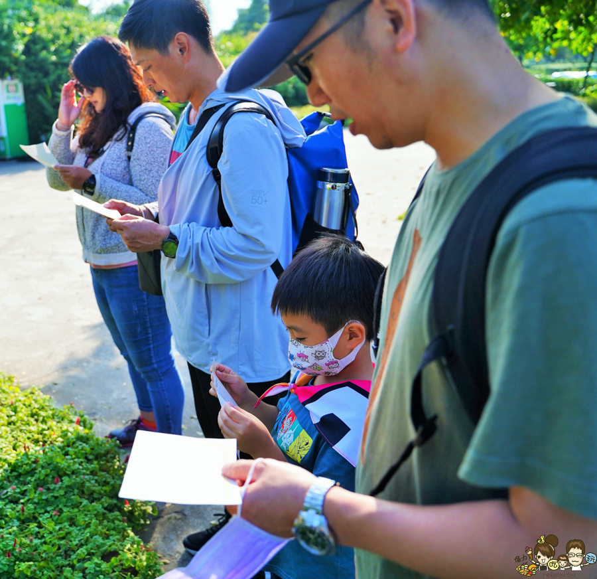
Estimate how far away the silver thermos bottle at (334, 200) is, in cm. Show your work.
Opposite edges: (336, 168), (330, 229)
True size: about 25.4 cm
Size in the image = sqrt((336 - 330)^2 + (229 - 168)^2) = 61 px
Focal length: about 570 px
Distance from the camera = focal length * true size / size in the image = 570 * 25.4 / 61 = 237.3 cm
